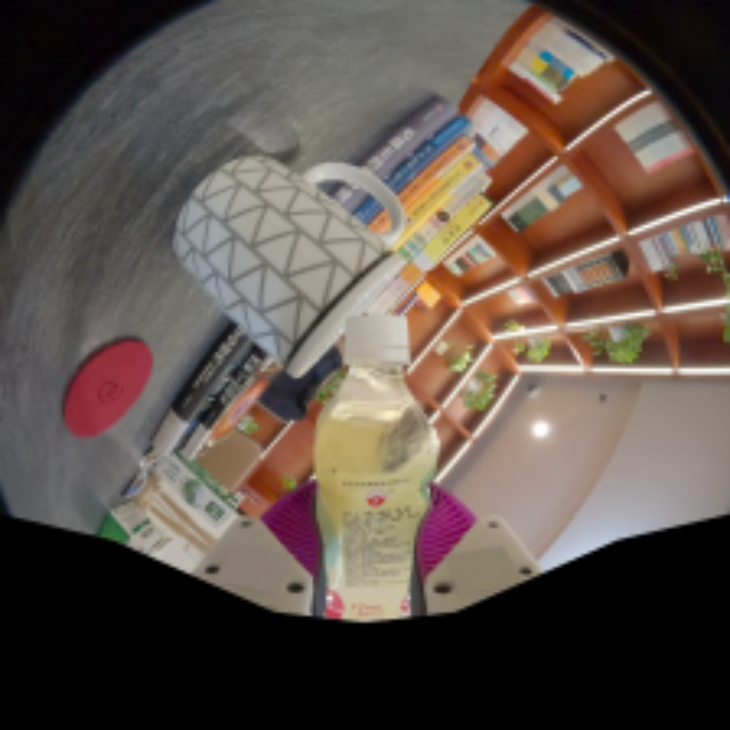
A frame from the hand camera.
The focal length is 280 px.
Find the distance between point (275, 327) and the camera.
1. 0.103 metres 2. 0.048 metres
1. 0.103 metres

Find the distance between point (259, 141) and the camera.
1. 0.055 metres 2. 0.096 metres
2. 0.096 metres

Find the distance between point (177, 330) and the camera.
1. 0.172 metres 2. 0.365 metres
1. 0.172 metres

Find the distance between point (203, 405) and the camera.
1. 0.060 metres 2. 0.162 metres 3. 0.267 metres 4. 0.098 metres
3. 0.267 metres

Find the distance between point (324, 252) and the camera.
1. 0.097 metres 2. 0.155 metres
1. 0.097 metres

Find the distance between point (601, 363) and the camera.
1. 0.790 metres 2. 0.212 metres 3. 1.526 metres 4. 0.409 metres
3. 1.526 metres

